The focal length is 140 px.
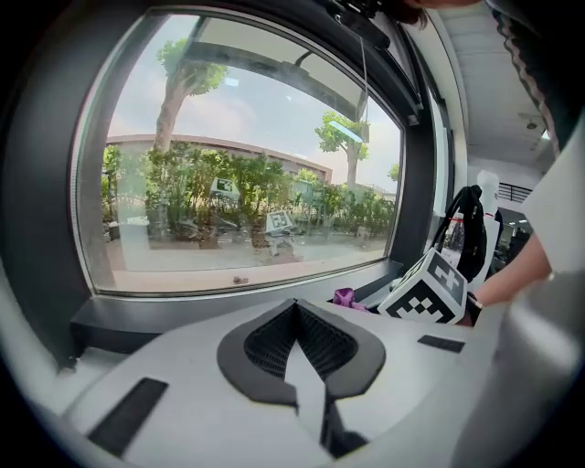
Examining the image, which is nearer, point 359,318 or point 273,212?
point 359,318

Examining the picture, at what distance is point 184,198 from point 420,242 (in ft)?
2.19

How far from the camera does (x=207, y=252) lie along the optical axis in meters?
0.21

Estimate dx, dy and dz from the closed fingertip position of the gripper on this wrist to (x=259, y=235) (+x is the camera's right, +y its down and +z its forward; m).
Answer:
(-0.071, -0.048, 0.137)

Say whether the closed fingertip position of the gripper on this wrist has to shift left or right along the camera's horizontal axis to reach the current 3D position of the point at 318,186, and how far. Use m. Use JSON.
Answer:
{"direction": "right", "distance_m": 0.045}

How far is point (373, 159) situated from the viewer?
36.0 cm

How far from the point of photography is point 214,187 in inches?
7.68

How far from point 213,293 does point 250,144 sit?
0.859ft

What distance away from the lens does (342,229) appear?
350 millimetres

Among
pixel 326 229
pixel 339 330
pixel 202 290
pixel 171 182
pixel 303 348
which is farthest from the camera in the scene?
pixel 326 229

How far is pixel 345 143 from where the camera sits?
0.30m

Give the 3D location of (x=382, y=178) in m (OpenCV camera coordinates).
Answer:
(0.298, -0.181, 0.400)

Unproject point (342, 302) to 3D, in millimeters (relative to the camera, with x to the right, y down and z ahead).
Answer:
(81, 116, 208)

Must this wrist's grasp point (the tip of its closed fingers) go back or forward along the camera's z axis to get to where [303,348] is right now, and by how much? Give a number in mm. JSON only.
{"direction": "back", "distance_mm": 21}

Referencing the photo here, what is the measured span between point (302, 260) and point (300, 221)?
86 millimetres

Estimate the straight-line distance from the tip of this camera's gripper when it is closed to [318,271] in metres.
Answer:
0.23

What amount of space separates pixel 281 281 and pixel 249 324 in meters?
0.21

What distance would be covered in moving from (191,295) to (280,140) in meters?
0.31

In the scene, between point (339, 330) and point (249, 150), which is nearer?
point (339, 330)

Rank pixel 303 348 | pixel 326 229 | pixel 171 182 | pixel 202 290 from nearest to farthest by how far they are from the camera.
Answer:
pixel 303 348 < pixel 171 182 < pixel 202 290 < pixel 326 229

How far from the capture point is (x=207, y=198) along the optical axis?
0.19 m

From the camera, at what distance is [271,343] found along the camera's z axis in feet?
0.23

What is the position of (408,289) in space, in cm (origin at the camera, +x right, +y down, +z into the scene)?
(10.3, 5.1, 9.8)

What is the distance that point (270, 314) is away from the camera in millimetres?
81

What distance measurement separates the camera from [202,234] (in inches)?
7.86

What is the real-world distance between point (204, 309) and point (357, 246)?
1.343 ft

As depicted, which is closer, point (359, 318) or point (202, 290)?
point (359, 318)
